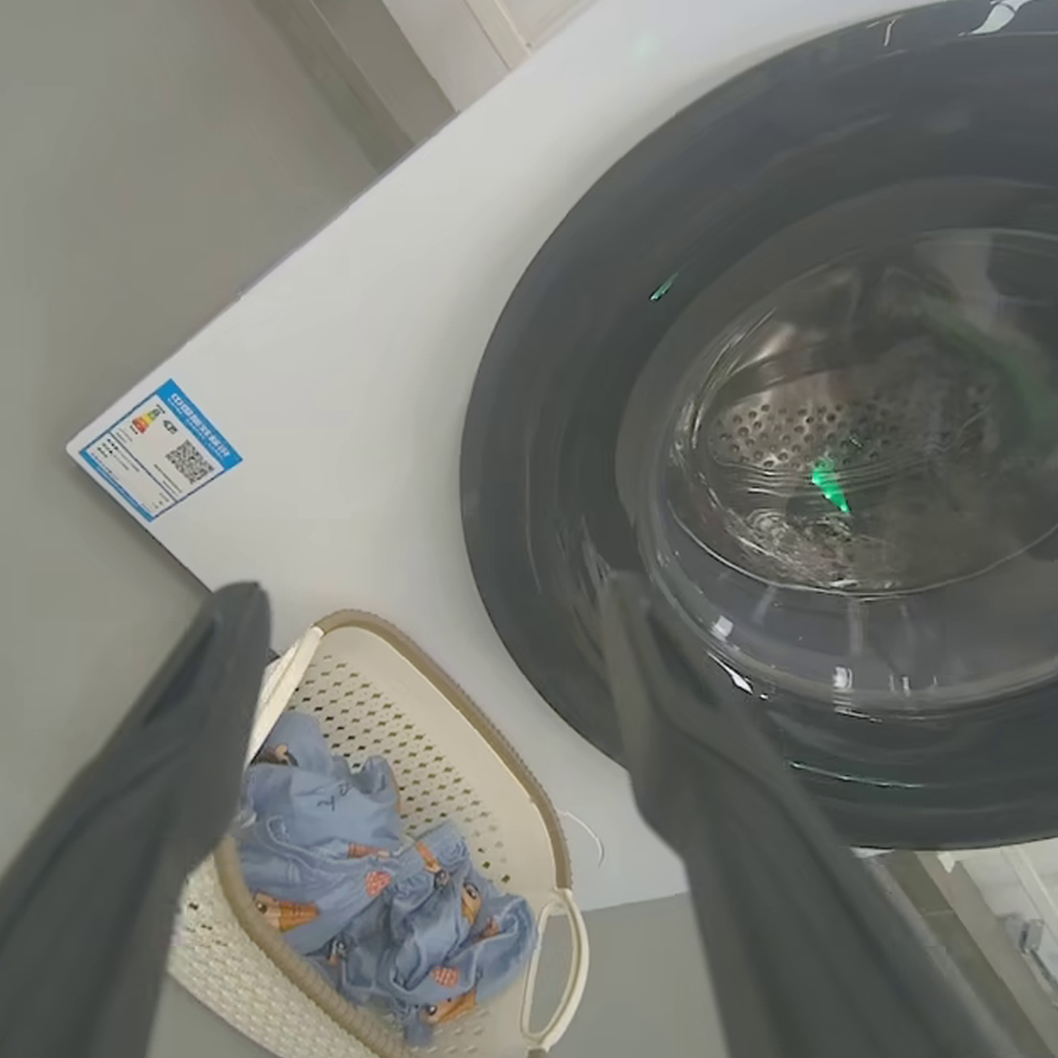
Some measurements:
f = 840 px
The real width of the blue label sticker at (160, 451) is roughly 6.2 cm.
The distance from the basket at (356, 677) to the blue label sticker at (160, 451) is 20.3 cm.
